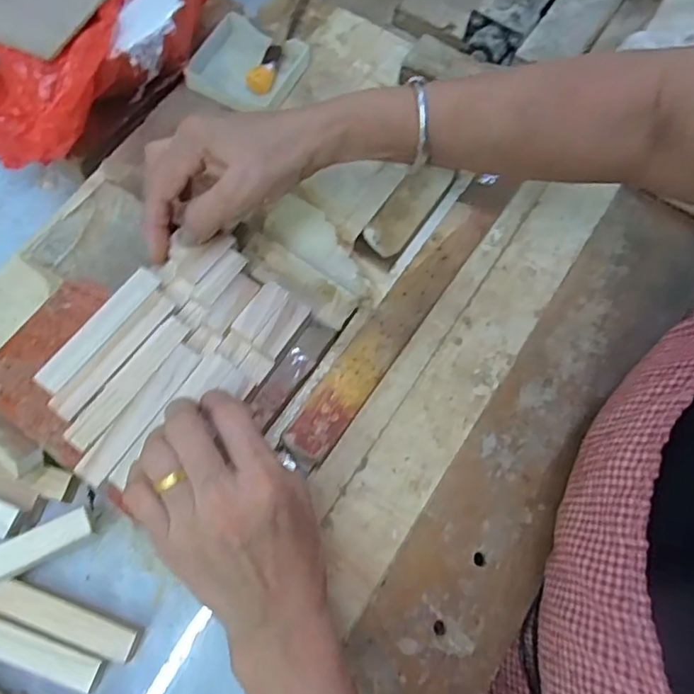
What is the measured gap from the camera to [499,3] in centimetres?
43.7

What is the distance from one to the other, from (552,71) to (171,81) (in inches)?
10.81

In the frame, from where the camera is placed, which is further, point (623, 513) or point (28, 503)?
point (28, 503)

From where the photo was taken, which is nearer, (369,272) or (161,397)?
(161,397)

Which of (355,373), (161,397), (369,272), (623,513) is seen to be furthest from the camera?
(369,272)

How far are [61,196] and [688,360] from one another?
1.460ft

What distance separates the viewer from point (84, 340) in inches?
12.82

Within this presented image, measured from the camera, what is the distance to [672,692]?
0.696 ft

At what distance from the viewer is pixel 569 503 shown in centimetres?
29.4

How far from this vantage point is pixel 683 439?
0.791 ft

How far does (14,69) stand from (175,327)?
0.662ft

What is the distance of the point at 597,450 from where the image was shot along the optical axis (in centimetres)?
29.1

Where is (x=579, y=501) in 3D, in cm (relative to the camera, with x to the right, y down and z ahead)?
(11.1, 7.5, 28.6)

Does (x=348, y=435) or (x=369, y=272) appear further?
(x=369, y=272)

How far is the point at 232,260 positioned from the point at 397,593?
23.2cm

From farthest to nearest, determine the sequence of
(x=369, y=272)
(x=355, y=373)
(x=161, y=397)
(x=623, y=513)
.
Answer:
(x=369, y=272) > (x=355, y=373) > (x=161, y=397) > (x=623, y=513)

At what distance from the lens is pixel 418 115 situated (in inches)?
12.93

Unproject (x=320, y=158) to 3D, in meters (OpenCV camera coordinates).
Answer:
(-0.016, -0.108, 0.325)

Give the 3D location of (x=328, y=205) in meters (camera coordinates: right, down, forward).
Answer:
(-0.014, -0.102, 0.408)

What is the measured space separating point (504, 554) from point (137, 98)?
0.425m

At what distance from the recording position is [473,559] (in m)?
0.367

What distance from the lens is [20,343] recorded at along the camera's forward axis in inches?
13.28

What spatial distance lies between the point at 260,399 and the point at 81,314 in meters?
0.129
